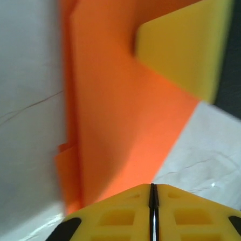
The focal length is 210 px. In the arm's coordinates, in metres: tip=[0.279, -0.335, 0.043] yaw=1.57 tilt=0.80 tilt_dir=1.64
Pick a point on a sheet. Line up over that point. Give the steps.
Sheet: at (122, 118)
Where the gripper would land: (118, 169)
Error right in the image ≈ 0.004 m
Error up in the image ≈ 0.028 m
Image right, in the arm's axes = (cos(yaw), sin(yaw)) = (cos(1.57), sin(1.57)) = (0.001, 1.000)
Image up, in the arm's axes = (-sin(yaw), cos(yaw)) = (-1.000, 0.001)
Move = error right · image right + error up · image up = 0.004 · (0.001, 1.000) + 0.028 · (-1.000, 0.001) = (-0.028, 0.004) m
New position = tip + move = (0.279, -0.335) + (-0.028, 0.004) = (0.251, -0.331) m
Length of the move = √((-0.028)² + 0.004²) = 0.028 m
Lined up to begin with (within 0.02 m)? 0.028 ≥ 0.02, so no
